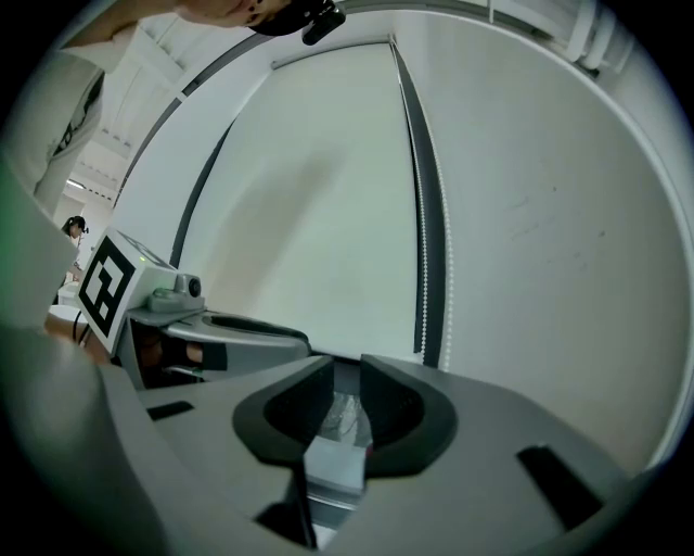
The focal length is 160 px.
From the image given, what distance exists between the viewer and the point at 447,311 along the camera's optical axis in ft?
0.656

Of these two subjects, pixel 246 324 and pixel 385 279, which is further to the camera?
pixel 385 279

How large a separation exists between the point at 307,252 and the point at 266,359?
20.7 cm

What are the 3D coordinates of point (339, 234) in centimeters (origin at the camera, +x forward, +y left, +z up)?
(27.2, 1.1, 6.8)

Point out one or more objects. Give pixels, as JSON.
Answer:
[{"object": "bead chain", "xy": [425, 272]}]

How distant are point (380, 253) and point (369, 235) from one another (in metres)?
0.036

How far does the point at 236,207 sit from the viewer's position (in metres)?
0.358

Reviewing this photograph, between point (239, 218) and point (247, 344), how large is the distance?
14.56 inches

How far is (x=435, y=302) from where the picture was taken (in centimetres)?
20.7

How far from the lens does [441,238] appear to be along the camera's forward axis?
0.720ft

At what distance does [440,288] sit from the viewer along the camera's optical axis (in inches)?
8.22

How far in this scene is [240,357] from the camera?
3.57 inches

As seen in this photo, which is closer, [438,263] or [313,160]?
[438,263]

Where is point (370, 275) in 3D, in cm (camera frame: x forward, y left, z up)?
(24.9, -3.6, -0.2)

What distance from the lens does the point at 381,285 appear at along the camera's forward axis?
0.794 feet

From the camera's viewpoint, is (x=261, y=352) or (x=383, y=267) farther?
(x=383, y=267)

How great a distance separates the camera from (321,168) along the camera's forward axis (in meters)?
0.307

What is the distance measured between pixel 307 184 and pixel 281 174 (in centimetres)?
9.1
